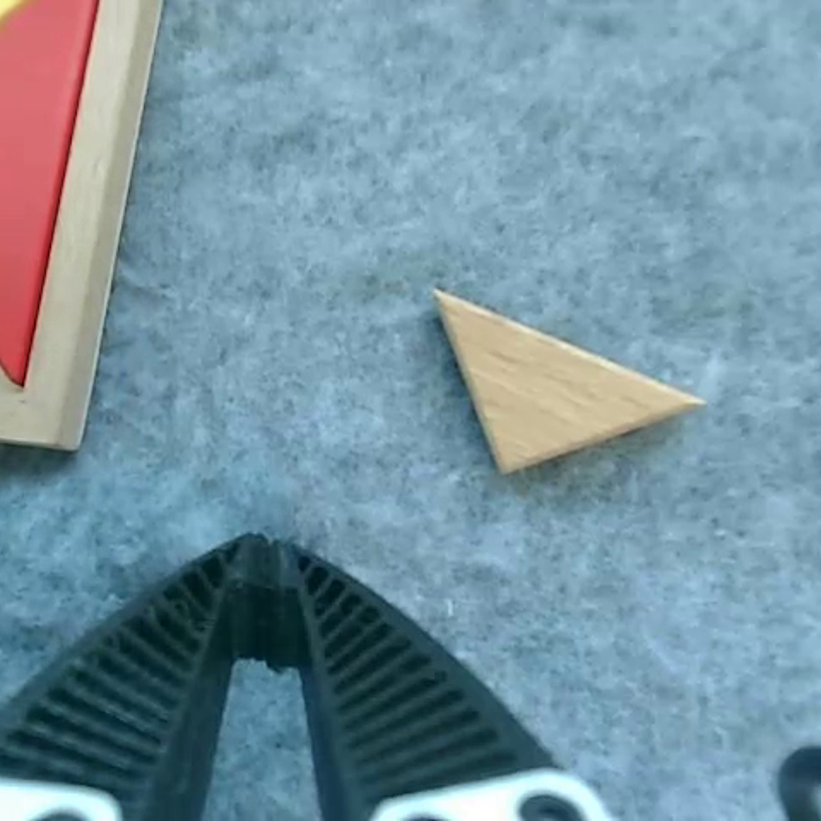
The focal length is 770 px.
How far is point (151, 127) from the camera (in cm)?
16.1
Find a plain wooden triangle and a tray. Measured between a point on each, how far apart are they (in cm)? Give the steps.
Plain wooden triangle: pixel (553, 387), depth ≈ 12.7 cm
Tray: pixel (110, 221), depth ≈ 15.3 cm
Offset in the image plane ≈ 8.7 cm
Depth offset = 15.3 - 12.7 = 2.6 cm
Total distance = √(offset in the image plane² + depth offset²) = √(8.7² + 2.6²) = 9.1 cm
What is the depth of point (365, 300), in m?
0.143
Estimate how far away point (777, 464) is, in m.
0.128
